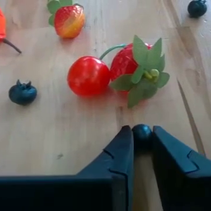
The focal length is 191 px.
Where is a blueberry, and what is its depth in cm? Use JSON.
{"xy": [22, 92], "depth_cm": 11.5}
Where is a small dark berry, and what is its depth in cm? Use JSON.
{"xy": [142, 133], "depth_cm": 10.4}
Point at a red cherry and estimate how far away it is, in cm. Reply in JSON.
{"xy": [88, 75], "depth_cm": 11.1}
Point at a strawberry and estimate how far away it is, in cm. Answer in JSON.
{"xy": [135, 63], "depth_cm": 10.2}
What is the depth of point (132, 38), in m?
0.145
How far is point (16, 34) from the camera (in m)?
0.148
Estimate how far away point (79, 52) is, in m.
0.139
